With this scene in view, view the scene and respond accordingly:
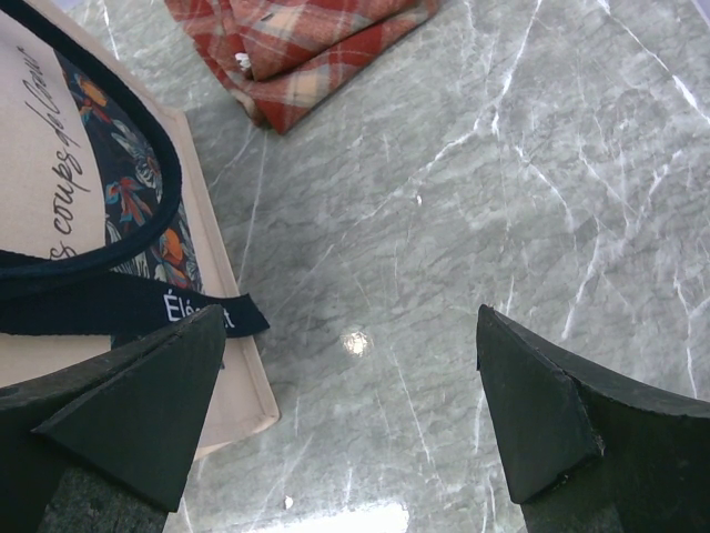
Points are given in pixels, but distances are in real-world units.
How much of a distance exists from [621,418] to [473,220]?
30.1 centimetres

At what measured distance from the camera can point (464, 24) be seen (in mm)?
406

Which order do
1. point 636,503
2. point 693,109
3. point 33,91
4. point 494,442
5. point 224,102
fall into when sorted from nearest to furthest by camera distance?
point 636,503
point 33,91
point 494,442
point 693,109
point 224,102

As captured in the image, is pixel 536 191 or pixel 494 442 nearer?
pixel 494 442

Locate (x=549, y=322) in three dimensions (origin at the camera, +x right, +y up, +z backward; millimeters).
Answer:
(138, -43, -321)

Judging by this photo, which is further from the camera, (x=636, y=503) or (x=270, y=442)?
(x=270, y=442)

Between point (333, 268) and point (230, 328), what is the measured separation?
9.8 centimetres

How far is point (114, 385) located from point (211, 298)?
266 mm

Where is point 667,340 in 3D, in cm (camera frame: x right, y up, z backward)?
(21.0, -5.3, -29.9)

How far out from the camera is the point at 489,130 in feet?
1.221

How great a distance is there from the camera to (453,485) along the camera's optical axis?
0.310m

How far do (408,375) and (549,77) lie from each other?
27.8 cm

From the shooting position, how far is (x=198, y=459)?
36.5 centimetres

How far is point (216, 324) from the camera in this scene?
143 millimetres

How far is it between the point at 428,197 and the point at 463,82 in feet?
0.371

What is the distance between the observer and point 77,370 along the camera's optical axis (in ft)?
0.296

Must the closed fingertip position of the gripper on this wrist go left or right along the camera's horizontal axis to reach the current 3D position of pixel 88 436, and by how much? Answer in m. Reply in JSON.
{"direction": "left", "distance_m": 0.044}

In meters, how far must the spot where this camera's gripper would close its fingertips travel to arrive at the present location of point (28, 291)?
0.142

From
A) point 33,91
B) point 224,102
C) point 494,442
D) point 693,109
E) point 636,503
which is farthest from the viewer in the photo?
point 224,102

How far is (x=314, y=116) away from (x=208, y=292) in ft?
0.643

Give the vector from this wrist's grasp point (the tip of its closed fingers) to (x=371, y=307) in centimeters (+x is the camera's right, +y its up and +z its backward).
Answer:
(1.2, -1.7, -21.0)

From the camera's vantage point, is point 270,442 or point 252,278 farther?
point 252,278

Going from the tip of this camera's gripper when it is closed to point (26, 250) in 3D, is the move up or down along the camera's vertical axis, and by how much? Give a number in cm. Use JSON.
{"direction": "up", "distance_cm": 2.5}

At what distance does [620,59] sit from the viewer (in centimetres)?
35.8

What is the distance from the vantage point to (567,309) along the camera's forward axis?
1.050 ft

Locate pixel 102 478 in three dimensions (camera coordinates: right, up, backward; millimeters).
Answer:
(-49, -40, -81)

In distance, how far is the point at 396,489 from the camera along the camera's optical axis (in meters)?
0.320
